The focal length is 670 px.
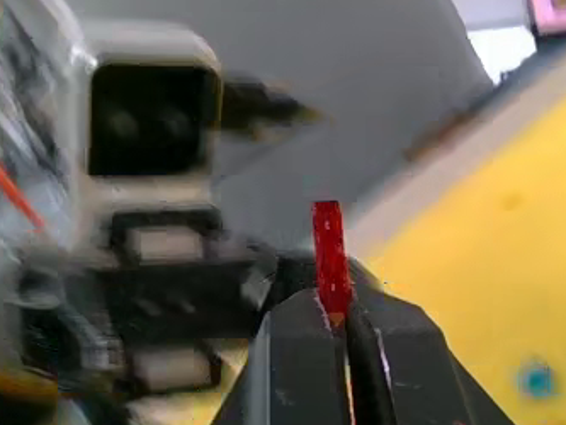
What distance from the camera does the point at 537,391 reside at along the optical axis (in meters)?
0.321

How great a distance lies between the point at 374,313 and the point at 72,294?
0.127m

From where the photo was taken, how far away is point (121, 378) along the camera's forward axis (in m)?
0.189

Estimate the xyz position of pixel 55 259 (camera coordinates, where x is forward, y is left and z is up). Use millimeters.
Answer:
(202, 69, -14)

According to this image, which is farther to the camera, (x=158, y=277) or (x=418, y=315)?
(x=158, y=277)

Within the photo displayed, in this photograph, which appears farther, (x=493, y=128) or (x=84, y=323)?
(x=493, y=128)

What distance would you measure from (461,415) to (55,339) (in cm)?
14.4

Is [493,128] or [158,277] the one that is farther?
[493,128]

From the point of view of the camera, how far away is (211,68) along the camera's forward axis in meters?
0.209

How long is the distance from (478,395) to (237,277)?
0.136 meters

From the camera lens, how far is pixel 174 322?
194 millimetres

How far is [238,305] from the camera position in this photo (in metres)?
0.201

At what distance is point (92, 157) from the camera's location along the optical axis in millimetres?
207

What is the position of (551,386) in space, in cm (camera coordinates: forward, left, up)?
(31.8, -12.9, -8.4)

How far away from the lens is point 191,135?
21.5 centimetres

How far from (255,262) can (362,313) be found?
125 millimetres

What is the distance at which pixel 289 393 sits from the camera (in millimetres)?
67

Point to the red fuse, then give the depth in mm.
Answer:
[327, 255], 93 mm
